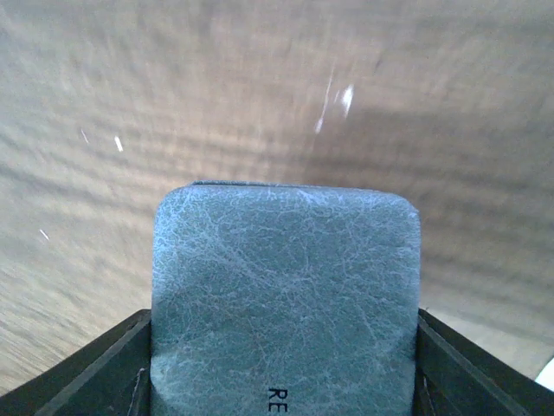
<question>distance the spot at [120, 241] and the spot at [370, 228]
Answer in inches. Reply in plain English.</question>
<answer>I'd say 6.0 inches.</answer>
<question>Verify: the spot at [295, 242] has smaller depth from the camera than the spot at [459, 308]. Yes or no?</question>
<answer>yes</answer>
<question>Who's farther from the camera here, the spot at [370, 228] or the spot at [120, 241]? Reply in plain English.</question>
<answer>The more distant is the spot at [120, 241].</answer>
